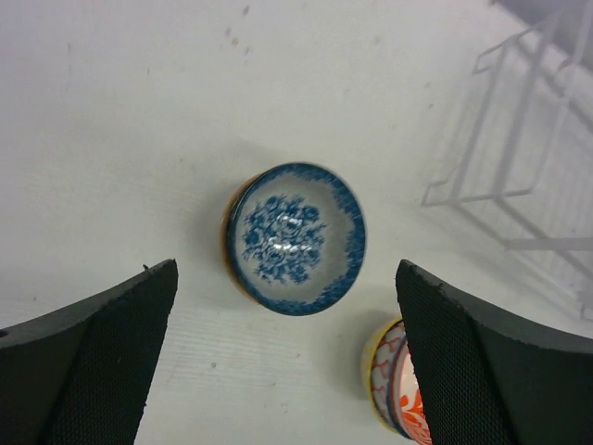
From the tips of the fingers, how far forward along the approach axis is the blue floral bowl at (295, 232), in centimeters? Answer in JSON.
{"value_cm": 13.3}

